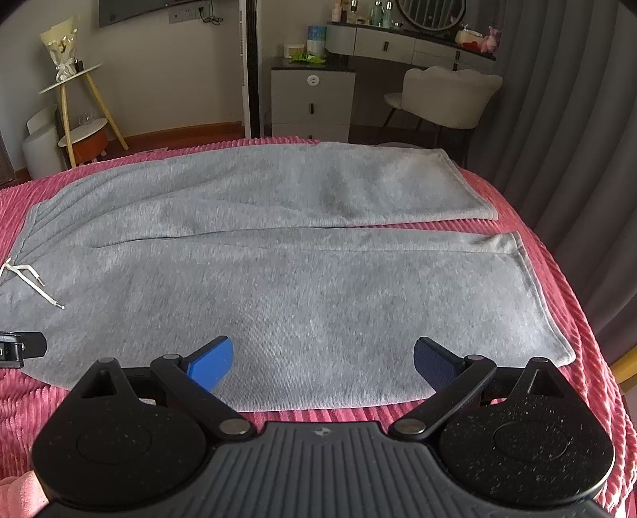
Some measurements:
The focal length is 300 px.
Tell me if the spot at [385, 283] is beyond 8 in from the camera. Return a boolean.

true

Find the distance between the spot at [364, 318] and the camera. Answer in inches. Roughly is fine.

14

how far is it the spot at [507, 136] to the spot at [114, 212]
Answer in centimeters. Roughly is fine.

172

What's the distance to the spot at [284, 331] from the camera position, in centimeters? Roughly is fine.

33

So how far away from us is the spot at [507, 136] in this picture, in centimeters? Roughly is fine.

127

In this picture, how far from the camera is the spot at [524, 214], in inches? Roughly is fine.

45

